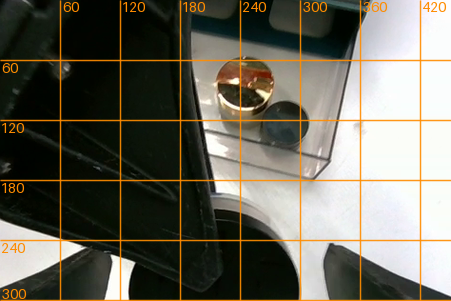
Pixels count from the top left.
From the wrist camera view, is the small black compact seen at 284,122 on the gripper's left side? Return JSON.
{"value": false}

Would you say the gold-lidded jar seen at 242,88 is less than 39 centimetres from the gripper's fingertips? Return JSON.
{"value": true}

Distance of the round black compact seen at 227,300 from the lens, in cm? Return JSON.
{"value_cm": 14.1}

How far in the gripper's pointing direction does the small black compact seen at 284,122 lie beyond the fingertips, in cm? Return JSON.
{"value_cm": 20.9}

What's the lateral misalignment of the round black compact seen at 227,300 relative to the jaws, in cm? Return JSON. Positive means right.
{"right_cm": 0.5}

